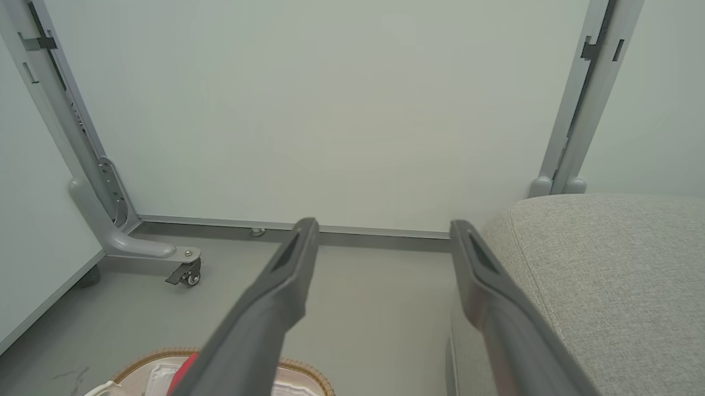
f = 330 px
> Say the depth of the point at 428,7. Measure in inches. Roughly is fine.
21
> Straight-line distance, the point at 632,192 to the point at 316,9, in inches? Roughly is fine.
28
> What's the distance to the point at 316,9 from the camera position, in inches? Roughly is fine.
22
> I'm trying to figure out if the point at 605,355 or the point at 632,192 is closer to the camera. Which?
point at 605,355
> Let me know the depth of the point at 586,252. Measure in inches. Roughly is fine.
12
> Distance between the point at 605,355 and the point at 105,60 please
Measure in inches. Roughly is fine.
35
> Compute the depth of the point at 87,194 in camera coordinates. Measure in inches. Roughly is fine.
27
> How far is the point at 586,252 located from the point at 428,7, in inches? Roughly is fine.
18
